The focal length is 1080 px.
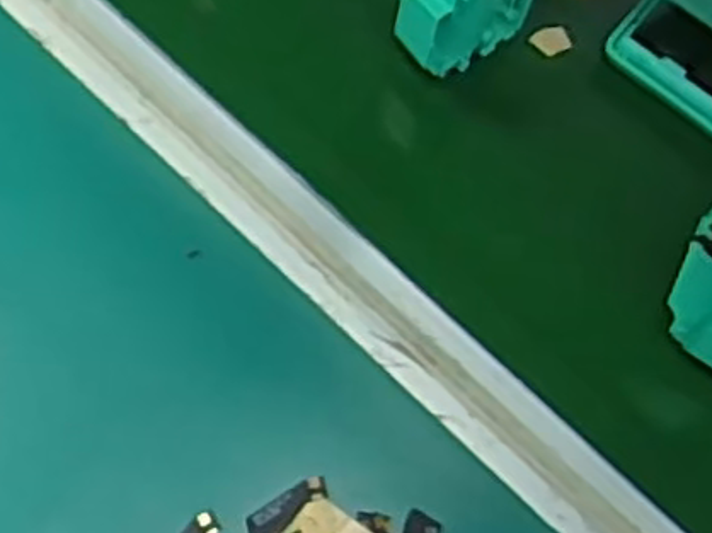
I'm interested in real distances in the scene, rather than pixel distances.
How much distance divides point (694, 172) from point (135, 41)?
10.33 inches

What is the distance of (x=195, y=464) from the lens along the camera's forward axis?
42.5 cm

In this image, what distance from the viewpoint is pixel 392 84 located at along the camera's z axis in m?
0.505

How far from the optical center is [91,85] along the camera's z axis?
0.483 metres

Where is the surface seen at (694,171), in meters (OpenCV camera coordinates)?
(0.154, -0.043, 0.504)

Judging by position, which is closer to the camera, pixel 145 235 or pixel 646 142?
pixel 145 235

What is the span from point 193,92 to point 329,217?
0.280ft

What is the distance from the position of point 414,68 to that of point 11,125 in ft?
0.599

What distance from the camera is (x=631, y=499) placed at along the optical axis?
434 millimetres

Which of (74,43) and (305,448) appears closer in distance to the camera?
(305,448)

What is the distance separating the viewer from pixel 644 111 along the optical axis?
513 millimetres

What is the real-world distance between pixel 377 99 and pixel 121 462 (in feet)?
0.668

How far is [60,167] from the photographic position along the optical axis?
468mm

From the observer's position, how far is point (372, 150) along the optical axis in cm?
50.9

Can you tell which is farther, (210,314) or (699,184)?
(699,184)

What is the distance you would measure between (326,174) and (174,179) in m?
0.076

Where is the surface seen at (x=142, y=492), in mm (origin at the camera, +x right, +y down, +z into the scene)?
(-84, 89, 419)

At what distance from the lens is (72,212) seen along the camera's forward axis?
18.18 inches

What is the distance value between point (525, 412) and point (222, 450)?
12.4 centimetres

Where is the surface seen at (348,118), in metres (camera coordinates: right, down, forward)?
(-0.004, -0.069, 0.507)

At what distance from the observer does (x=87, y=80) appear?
1.587 feet
